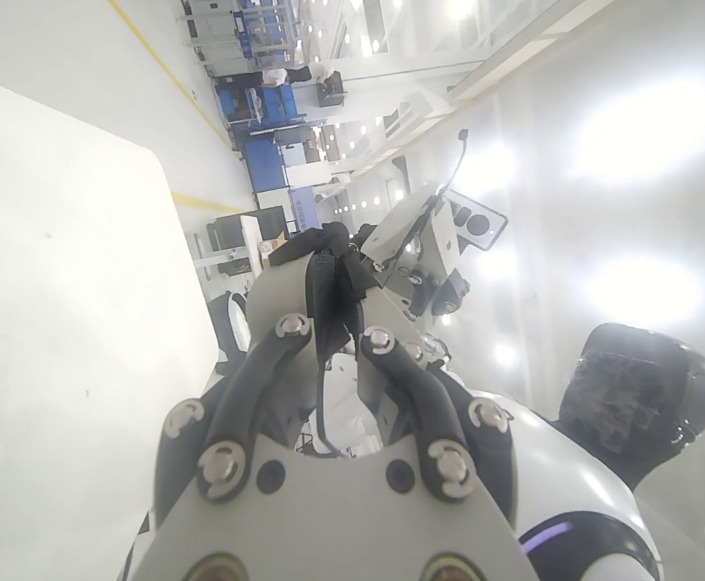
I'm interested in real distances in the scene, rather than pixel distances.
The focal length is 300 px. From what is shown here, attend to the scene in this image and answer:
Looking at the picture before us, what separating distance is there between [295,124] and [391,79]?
1940 millimetres

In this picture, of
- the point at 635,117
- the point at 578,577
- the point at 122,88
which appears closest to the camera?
the point at 578,577

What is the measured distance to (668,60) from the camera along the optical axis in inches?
100.87

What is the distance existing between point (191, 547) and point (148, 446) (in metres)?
0.569

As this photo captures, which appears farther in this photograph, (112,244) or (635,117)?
(635,117)

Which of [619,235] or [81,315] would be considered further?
[619,235]

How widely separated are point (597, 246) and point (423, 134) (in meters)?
3.788

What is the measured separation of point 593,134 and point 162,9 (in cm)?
506.3

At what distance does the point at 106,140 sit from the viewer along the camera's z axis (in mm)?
533

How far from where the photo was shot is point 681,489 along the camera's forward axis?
3.187 meters

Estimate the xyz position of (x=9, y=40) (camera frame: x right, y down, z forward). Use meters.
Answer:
(-1.465, -1.073, 1.136)

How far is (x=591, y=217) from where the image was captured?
133.58 inches

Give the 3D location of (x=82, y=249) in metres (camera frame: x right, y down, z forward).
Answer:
(-0.396, -0.063, 0.424)

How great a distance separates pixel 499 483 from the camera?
6.9cm

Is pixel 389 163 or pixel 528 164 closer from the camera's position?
pixel 528 164

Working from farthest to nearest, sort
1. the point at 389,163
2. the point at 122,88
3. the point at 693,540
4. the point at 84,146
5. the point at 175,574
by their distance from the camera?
the point at 389,163 > the point at 693,540 > the point at 122,88 > the point at 84,146 > the point at 175,574

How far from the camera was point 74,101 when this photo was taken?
147.1cm

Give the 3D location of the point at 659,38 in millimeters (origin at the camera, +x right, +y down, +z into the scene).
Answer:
(2751, -2273, 2568)

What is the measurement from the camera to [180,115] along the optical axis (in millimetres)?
3054

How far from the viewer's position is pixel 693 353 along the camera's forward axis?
493mm

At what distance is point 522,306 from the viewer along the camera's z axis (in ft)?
14.579

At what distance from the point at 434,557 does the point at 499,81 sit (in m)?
5.334

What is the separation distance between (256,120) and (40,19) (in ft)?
14.421
